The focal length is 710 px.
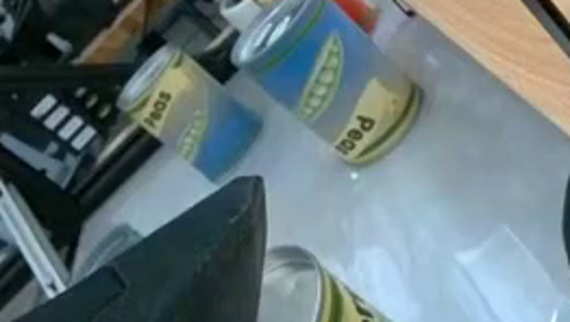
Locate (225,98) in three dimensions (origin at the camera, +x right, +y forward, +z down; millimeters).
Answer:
(-46, 576, -51)

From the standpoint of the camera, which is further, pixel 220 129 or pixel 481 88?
pixel 220 129

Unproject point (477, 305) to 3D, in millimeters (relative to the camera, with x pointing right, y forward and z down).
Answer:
(76, 276, 56)

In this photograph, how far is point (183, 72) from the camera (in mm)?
555

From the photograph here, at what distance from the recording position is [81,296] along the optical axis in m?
0.073

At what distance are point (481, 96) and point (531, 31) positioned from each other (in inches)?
3.07

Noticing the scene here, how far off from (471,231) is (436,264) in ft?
0.068

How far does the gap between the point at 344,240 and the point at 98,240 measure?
464mm

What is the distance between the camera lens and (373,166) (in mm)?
398

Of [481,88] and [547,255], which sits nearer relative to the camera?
[547,255]

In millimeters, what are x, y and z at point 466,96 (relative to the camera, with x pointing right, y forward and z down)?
(98, 369, -34)

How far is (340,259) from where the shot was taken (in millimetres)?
363

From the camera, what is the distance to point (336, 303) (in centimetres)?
19.9

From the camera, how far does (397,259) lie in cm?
32.9

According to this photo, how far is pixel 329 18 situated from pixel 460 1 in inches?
3.16

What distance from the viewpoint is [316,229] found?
39.9cm

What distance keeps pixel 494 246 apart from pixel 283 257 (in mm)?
110

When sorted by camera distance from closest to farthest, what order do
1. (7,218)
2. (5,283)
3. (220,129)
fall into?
(220,129)
(7,218)
(5,283)

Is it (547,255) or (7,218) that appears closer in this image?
(547,255)

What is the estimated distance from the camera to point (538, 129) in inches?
12.22

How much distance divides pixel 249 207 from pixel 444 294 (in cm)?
21.5

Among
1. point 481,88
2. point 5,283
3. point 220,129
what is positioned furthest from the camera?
point 5,283

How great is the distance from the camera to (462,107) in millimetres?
367
